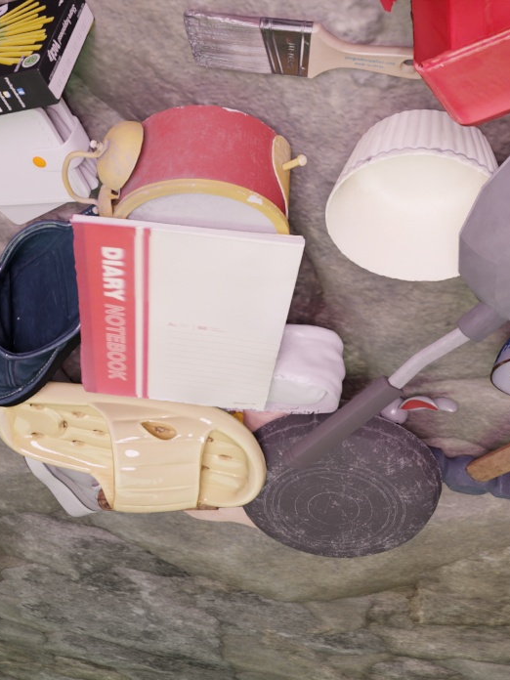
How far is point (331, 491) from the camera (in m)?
0.866
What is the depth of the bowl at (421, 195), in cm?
58.1
